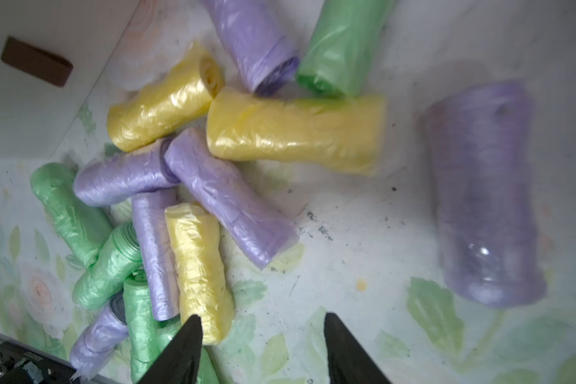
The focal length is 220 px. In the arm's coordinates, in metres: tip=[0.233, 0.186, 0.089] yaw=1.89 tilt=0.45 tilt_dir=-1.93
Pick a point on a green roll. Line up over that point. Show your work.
Green roll: pixel (82, 225)
Where the gripper would land: (299, 250)
Offset right in the picture ≈ -0.205 m
Offset up in the picture ≈ 0.005 m
Picture right, in the arm's axes = (cos(yaw), sin(yaw)) = (cos(1.89), sin(1.89)) = (-0.314, 0.949)
Picture up, in the arm's axes = (-sin(yaw), cos(yaw)) = (-0.949, -0.314)
Move = offset right * picture right + offset up * picture up = -0.205 * (-0.314, 0.949) + 0.005 * (-0.949, -0.314) = (0.060, -0.196) m
Goal = tip + move = (0.233, 0.186) + (0.060, -0.196) = (0.293, -0.010) m
Length of the move = sqrt(0.060^2 + (-0.196)^2) = 0.205 m
Already lined up (within 0.02 m)? 0.205 >= 0.02, so no
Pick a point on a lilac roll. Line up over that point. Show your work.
Lilac roll: pixel (150, 203)
Where the gripper would land: (299, 250)
Offset right in the picture ≈ -0.114 m
Offset up in the picture ≈ 0.031 m
Picture right, in the arm's axes = (cos(yaw), sin(yaw)) = (cos(1.89), sin(1.89)) = (-0.314, 0.949)
Picture up, in the arm's axes = (-sin(yaw), cos(yaw)) = (-0.949, -0.314)
Move = offset right * picture right + offset up * picture up = -0.114 * (-0.314, 0.949) + 0.031 * (-0.949, -0.314) = (0.006, -0.118) m
Goal = tip + move = (0.233, 0.186) + (0.006, -0.118) = (0.239, 0.068) m
Length of the move = sqrt(0.006^2 + (-0.118)^2) = 0.118 m
Already lined up (within 0.02 m)? 0.118 >= 0.02, so no
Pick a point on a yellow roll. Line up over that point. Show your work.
Yellow roll: pixel (174, 100)
Where the gripper would land: (299, 250)
Offset right in the picture ≈ -0.085 m
Offset up in the picture ≈ 0.102 m
Picture right, in the arm's axes = (cos(yaw), sin(yaw)) = (cos(1.89), sin(1.89)) = (-0.314, 0.949)
Picture up, in the arm's axes = (-sin(yaw), cos(yaw)) = (-0.949, -0.314)
Move = offset right * picture right + offset up * picture up = -0.085 * (-0.314, 0.949) + 0.102 * (-0.949, -0.314) = (-0.070, -0.113) m
Goal = tip + move = (0.233, 0.186) + (-0.070, -0.113) = (0.163, 0.073) m
Length of the move = sqrt((-0.070)^2 + (-0.113)^2) = 0.133 m
Already lined up (within 0.02 m)? 0.133 >= 0.02, so no
